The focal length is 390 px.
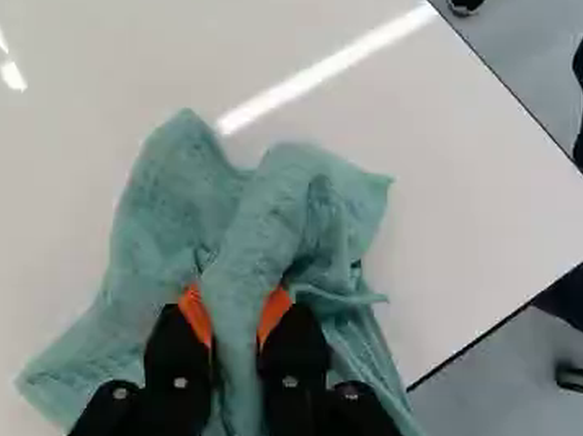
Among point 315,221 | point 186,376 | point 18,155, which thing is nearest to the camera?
point 186,376

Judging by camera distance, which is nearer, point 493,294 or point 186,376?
point 186,376

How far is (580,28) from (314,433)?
158.3 cm

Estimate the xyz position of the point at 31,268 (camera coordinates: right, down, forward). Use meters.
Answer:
(-0.144, 0.028, 0.198)

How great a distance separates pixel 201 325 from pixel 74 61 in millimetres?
202

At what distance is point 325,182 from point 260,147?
0.270ft

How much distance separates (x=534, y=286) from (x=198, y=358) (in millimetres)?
196

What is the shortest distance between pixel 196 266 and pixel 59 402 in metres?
0.090

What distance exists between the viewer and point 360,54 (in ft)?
0.848

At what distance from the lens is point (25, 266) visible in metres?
0.197

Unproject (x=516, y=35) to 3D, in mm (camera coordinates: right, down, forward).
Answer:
(653, -539, 1271)

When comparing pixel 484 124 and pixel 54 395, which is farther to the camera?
pixel 484 124

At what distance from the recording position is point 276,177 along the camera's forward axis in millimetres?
159

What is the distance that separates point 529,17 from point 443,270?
1.383 meters

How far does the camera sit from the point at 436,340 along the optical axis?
0.218 metres

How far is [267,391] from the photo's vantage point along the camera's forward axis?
0.129 meters

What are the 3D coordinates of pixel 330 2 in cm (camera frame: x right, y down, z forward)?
(2.4, -14.2, 26.6)

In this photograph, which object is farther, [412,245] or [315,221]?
[412,245]

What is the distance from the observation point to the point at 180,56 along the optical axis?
24.3 cm

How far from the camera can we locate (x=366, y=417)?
0.119 meters

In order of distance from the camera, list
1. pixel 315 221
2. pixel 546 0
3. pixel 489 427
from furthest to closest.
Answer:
1. pixel 546 0
2. pixel 489 427
3. pixel 315 221

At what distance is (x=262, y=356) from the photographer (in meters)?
0.125

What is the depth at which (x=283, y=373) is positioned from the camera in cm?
12.8
